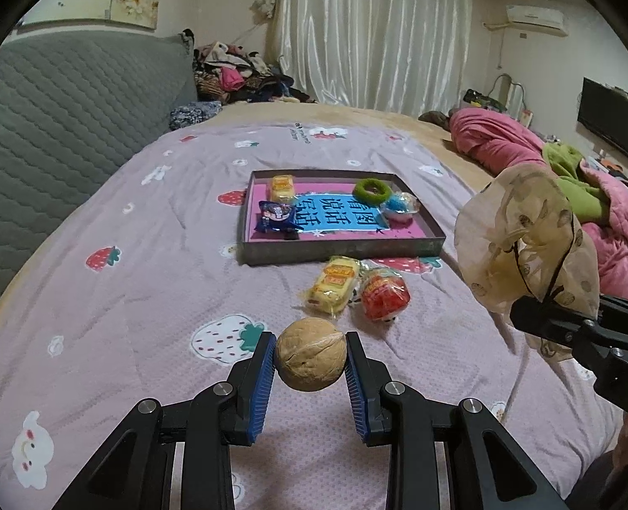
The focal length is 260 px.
ok so the surface at (292,56) and the surface at (163,327), which one is further away from the camera in this shot The surface at (292,56) is deeper.
Which object, the surface at (506,227) or the surface at (455,280), has more distance to the camera? I'd go with the surface at (455,280).
Tell me: the surface at (133,189) or the surface at (294,346), which is nearer the camera? The surface at (294,346) is nearer.
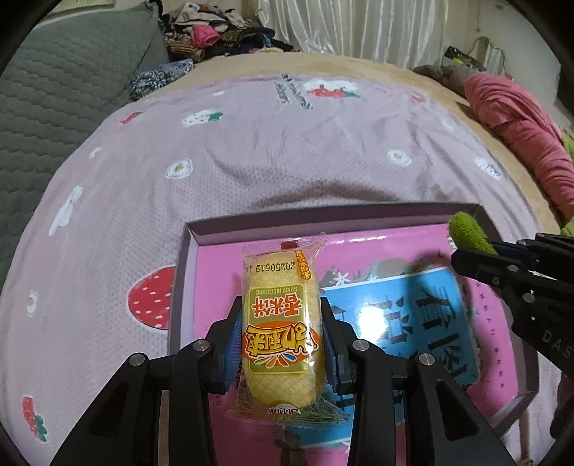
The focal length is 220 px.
ok so the surface at (174,166) and the surface at (376,293), which one is further away from the camera in this shot The surface at (174,166) is deeper.
Which object, the surface at (305,325) or the surface at (385,128), has more distance to the camera? I'd go with the surface at (385,128).
Tell me: the surface at (356,378) or the surface at (148,282), which is nearer the camera? The surface at (356,378) is nearer.
